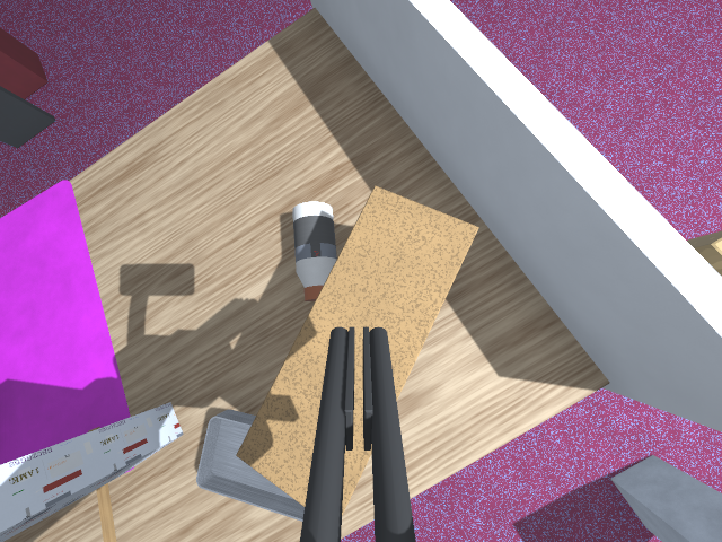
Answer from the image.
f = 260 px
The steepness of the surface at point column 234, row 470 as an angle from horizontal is 0°.
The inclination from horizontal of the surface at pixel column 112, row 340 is 1°.
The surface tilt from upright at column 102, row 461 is 0°.
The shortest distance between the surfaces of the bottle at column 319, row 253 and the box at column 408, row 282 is 1.2 centimetres.
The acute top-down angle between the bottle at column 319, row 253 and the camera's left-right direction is 84°.
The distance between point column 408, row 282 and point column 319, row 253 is 11.4 centimetres.
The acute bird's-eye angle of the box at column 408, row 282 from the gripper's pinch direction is 63°.
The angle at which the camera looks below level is 77°.
